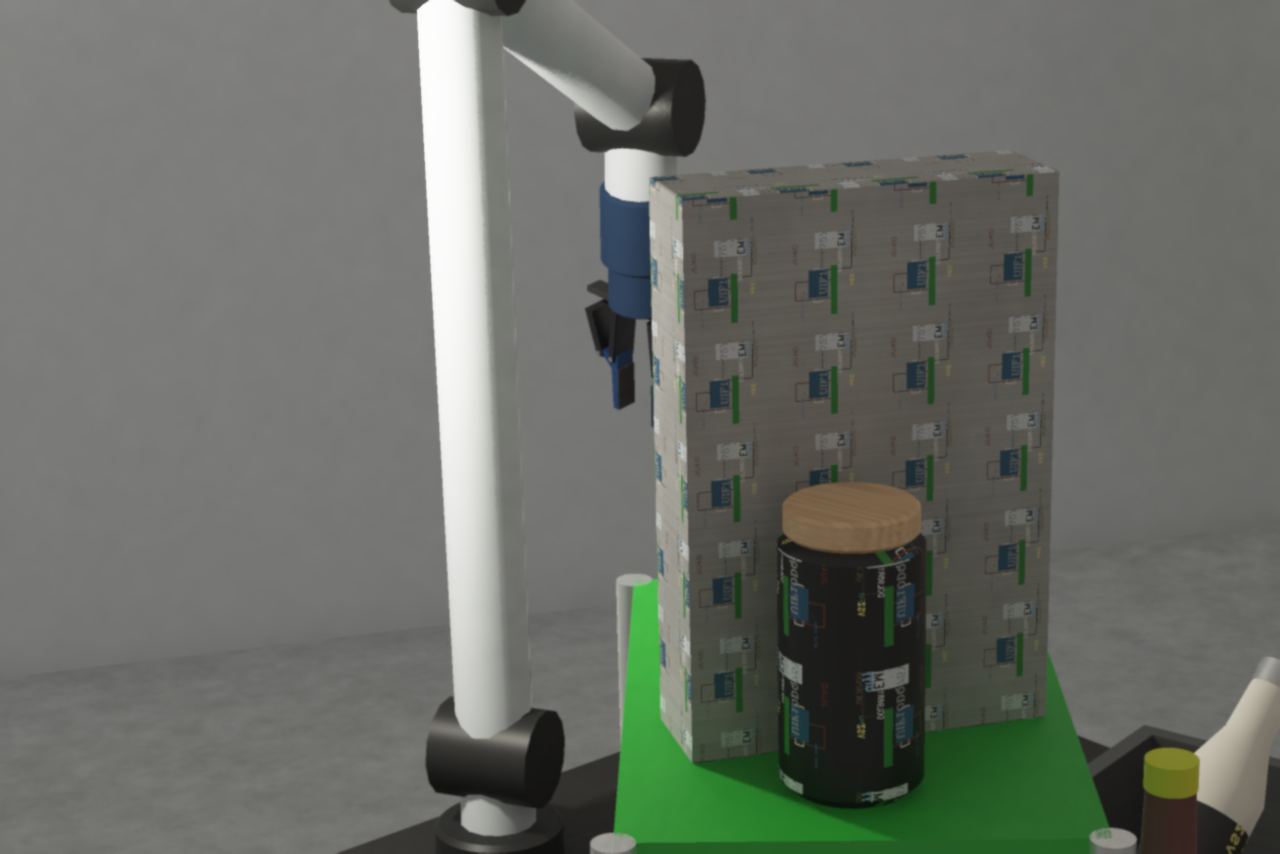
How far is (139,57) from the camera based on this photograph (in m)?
3.93

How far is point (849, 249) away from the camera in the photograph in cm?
122.0

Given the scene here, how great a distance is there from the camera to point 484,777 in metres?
1.92

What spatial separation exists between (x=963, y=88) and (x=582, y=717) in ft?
4.15

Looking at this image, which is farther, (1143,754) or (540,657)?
(540,657)

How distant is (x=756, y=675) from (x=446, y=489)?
642 millimetres

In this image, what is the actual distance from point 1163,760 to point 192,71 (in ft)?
9.30

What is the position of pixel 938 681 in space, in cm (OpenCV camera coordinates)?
(15.2, 13.0, 129.7)

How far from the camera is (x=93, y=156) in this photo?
3.95 metres

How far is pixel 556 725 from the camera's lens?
194.9 centimetres

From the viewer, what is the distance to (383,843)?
2.01 metres

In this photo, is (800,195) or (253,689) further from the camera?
(253,689)

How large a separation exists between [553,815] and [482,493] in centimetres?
28.1

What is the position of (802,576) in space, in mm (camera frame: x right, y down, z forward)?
(76, 70, 1190)

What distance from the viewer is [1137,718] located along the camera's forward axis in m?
3.88

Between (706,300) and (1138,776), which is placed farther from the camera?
(1138,776)

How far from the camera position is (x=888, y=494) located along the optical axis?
47.87 inches
